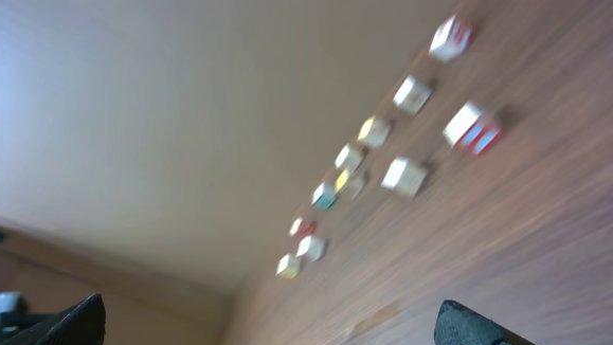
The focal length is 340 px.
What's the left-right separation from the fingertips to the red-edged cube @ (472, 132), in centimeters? right by 17.7 cm
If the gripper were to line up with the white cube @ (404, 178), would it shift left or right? right
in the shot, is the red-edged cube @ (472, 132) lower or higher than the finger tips higher
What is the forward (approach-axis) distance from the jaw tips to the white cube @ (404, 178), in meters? approximately 0.280 m
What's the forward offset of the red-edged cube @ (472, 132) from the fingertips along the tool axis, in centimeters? approximately 22.5 cm
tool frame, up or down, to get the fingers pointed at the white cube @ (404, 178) down
